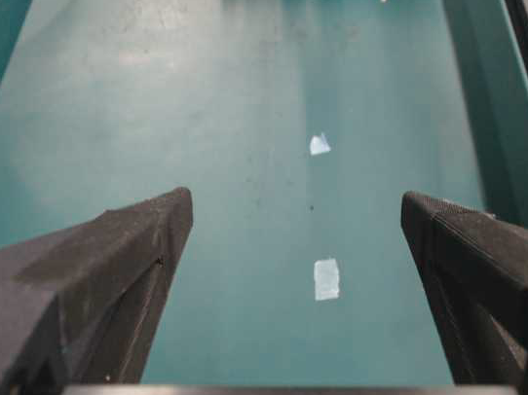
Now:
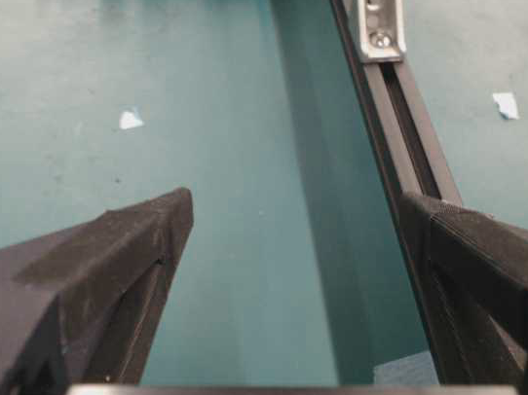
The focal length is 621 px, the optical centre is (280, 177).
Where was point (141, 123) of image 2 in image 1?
[328, 148]
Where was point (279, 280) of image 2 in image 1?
hidden
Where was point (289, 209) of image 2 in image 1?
hidden
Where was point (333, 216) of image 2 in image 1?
hidden
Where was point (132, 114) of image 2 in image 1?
[320, 139]
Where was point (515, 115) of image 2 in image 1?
out of view
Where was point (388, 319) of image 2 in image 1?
out of view
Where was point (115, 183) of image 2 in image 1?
[308, 209]
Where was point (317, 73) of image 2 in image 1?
[497, 100]
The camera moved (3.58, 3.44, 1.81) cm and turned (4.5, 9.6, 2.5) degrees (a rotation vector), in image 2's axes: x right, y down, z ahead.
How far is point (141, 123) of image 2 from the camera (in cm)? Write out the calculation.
In image 1: (328, 148)
Lens distortion: small
Without the rotation = (328, 148) rotated by (-4.5, -9.6, -2.5) degrees = (223, 197)
Parallax in x = 223 − 141 = 82 px
Pixels from centre = 223 − 280 = -57 px
Depth = (focal length × move right − pixels from centre × move ahead) ÷ parallax = (621 × 3.58 − (-57) × 1.81) ÷ 82 = (2223.18 − (-103.17)) ÷ 82 = 2326.35 ÷ 82 = 28.4 cm
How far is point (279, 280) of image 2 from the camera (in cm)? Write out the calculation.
In image 1: hidden, so can't triangulate
Depth by eye ≈ 22.9 cm
